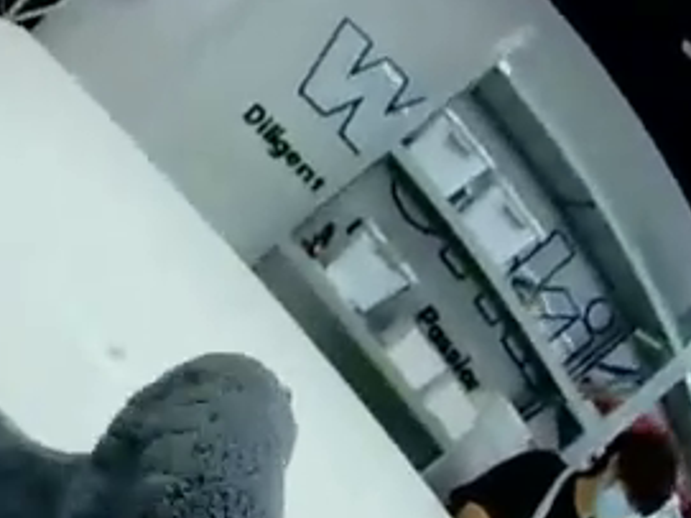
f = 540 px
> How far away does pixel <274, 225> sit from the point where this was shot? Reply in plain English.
Approximately 2.62 meters.
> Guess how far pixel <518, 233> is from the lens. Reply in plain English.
2.04 meters.
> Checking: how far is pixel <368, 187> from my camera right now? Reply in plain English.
The camera is 2.61 meters from pixel <368, 187>.
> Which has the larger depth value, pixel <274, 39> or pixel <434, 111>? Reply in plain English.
Pixel <274, 39>, by depth.
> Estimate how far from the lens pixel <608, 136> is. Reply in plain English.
About 2.61 meters.
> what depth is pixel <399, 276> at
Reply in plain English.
About 2.22 meters.
